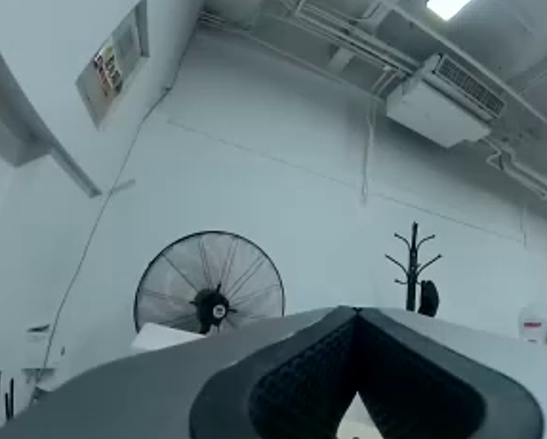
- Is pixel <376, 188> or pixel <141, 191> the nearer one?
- pixel <141, 191>
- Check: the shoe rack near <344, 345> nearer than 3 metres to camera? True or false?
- I'd need a view that shows the shoe rack, and this one doesn't.
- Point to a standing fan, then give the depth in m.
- <208, 291>, 1.56 metres
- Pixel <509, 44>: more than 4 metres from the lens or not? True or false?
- false
